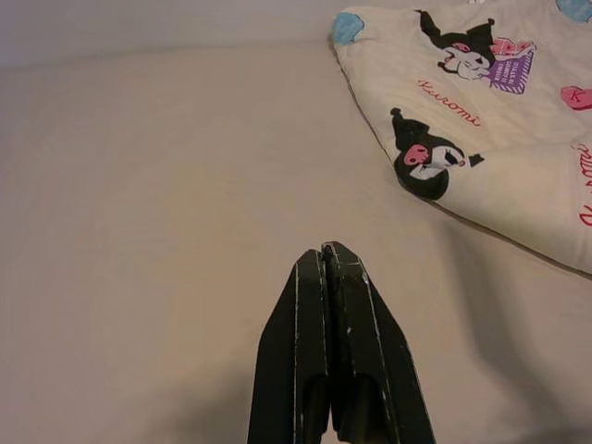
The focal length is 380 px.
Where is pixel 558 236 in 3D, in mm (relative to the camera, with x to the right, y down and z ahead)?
(349, 19, 511)

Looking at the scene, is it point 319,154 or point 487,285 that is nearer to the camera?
point 487,285

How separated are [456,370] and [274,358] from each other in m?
0.425

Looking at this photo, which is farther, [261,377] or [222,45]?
[222,45]

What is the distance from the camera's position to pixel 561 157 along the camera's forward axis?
0.548 metres

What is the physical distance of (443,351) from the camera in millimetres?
441

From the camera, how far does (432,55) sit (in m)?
0.791

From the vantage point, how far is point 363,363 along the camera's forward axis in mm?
67

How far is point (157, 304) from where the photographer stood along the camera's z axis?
468 millimetres

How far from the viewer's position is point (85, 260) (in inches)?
20.37

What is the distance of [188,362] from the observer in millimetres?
422

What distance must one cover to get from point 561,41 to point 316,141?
61.4cm

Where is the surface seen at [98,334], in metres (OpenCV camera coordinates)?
(-0.233, 0.131, 0.449)

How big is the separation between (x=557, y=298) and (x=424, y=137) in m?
0.290

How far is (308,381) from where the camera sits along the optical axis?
0.218 feet

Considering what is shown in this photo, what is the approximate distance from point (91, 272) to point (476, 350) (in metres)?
0.491

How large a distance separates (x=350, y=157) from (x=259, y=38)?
0.445 m

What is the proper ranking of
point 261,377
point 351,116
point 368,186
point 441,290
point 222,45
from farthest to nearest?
point 222,45 → point 351,116 → point 368,186 → point 441,290 → point 261,377

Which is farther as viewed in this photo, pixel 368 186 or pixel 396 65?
pixel 396 65

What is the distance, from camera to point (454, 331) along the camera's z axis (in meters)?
0.456

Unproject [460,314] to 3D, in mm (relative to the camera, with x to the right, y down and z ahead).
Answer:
(200, 113, 471)

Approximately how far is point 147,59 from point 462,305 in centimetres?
81.3

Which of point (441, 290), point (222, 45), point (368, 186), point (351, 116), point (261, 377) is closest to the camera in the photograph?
point (261, 377)
